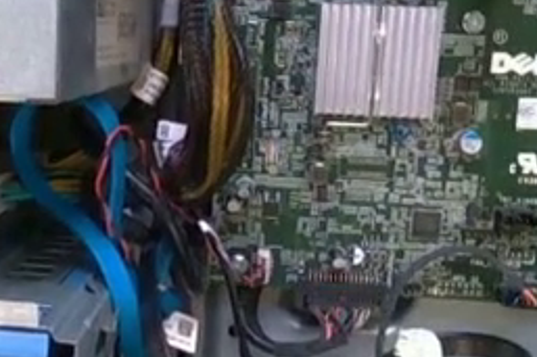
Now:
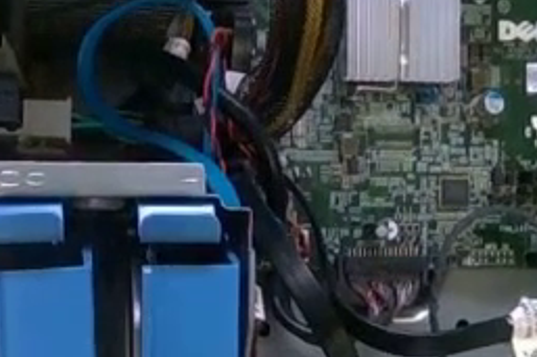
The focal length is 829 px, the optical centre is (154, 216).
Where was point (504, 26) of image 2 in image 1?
[498, 58]
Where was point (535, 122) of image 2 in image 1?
[522, 158]
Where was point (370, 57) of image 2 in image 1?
[341, 92]
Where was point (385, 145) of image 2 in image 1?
[357, 175]
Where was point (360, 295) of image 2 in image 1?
[315, 317]
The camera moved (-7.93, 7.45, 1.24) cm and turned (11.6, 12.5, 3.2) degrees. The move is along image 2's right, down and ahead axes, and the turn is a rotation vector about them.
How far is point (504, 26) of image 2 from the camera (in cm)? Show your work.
In image 1: (498, 58)
Lens distortion: small
Corrected for the turn = (498, 58) rotated by (-11.6, -12.5, -3.2) degrees = (292, 220)
Parallax in x = 292 - 504 = -212 px
Pixels from centre = 292 - 154 = 138 px
Depth = (focal length * move right - pixels from centre * move ahead) / parallax = (829 * (-7.93) - 138 * 1.24) / (-212) = (-6573.97 - 171.12) / (-212) = -6745.09 / (-212) = 31.8 cm
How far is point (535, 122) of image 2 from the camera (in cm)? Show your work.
In image 1: (522, 158)
Lens distortion: small
Corrected for the turn = (522, 158) rotated by (-11.6, -12.5, -3.2) degrees = (323, 311)
Parallax in x = 323 - 535 = -212 px
Pixels from centre = 323 - 154 = 169 px
Depth = (focal length * move right - pixels from centre * move ahead) / parallax = (829 * (-7.93) - 169 * 1.24) / (-212) = (-6573.97 - 209.56) / (-212) = -6783.53 / (-212) = 32.0 cm
